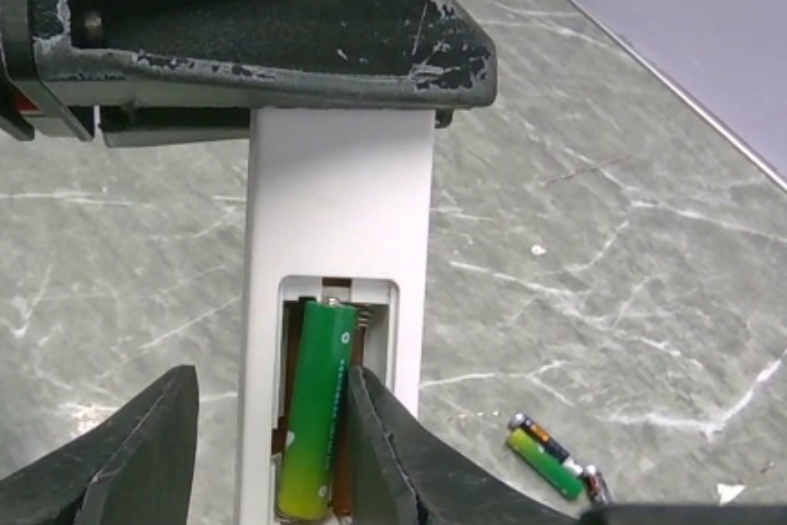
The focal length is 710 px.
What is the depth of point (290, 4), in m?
0.12
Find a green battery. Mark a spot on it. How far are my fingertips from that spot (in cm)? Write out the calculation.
Where the fingertips would meet: at (268, 383), depth ≈ 14.9 cm
Green battery: at (330, 321), depth ≈ 13.8 cm
Forward = object depth - fingertip depth = 13.8 - 14.9 = -1.1 cm
Right of the fingertips ≈ 1.2 cm
Down from the fingertips ≈ -1.3 cm
Distance = √(forward² + right² + down²) = √((-1.1)² + 1.2² + (-1.3)²) = 2.1 cm
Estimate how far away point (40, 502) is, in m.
0.08
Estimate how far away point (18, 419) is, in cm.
31.9
